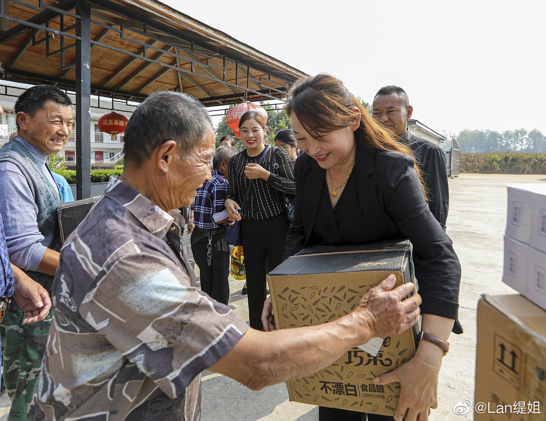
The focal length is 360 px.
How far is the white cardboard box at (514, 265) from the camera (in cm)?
84.4
